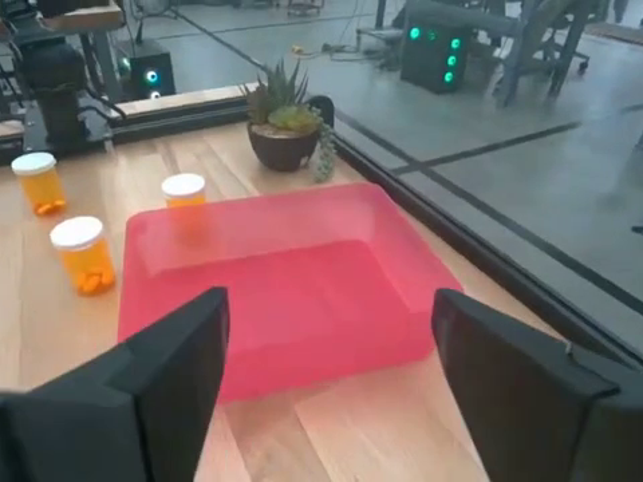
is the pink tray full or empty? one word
Empty
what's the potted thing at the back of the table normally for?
It's normally used as decoration.
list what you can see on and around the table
There's a pink tray, three orange bottles with white caps, a potted succulent, dark gripper fingers, and some dark boxes with green lights in the background.
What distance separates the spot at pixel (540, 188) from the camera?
Roughly 2.38 m
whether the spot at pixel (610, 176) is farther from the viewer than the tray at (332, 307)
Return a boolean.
True
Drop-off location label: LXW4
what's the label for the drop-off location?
The drop-off location label is LXW4.
